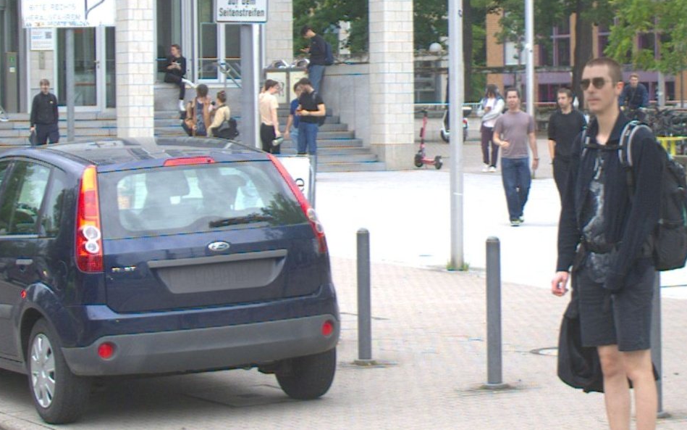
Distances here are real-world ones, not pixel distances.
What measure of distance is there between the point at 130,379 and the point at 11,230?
4.47 ft

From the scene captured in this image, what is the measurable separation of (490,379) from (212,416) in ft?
6.65

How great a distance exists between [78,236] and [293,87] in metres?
30.5

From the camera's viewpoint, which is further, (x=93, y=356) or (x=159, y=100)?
(x=159, y=100)

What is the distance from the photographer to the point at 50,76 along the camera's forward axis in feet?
168

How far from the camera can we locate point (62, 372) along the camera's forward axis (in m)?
13.1

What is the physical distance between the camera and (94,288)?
12910 mm

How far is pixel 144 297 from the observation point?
41.7ft

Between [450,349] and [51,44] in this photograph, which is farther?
[51,44]

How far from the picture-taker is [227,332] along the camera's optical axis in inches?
504

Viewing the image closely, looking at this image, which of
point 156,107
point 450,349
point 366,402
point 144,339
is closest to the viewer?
point 144,339

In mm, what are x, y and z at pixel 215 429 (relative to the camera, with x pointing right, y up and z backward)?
(-662, -1102, -12842)

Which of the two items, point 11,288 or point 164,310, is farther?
point 11,288

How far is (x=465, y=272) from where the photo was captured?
25.3 metres

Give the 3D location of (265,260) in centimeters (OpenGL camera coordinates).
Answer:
(-41, -24, -1296)

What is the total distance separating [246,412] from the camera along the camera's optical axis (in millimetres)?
13466

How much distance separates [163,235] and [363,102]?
37.8 meters

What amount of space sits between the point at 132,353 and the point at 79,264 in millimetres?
575

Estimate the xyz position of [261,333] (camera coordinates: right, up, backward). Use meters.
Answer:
(-0.43, -0.61, -12.91)

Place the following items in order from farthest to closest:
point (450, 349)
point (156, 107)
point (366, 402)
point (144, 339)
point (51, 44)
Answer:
point (51, 44), point (156, 107), point (450, 349), point (366, 402), point (144, 339)

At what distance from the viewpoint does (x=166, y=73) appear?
46457mm

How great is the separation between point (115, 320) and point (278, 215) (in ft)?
3.40

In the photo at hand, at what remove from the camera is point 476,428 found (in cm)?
1250
